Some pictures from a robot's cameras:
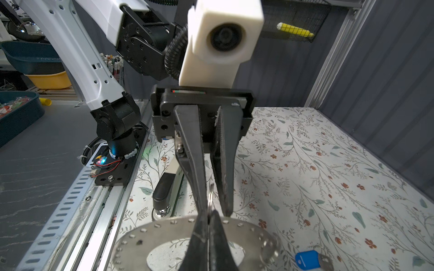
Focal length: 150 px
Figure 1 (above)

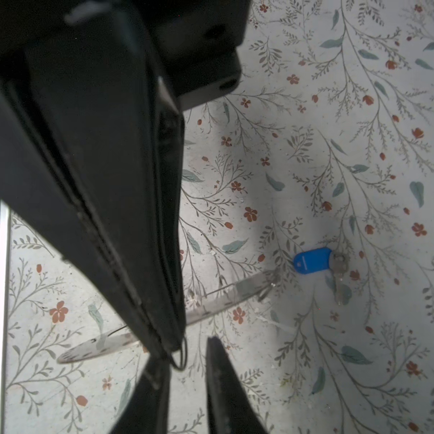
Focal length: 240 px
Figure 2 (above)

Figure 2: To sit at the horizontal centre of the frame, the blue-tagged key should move left.
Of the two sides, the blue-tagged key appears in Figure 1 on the right.
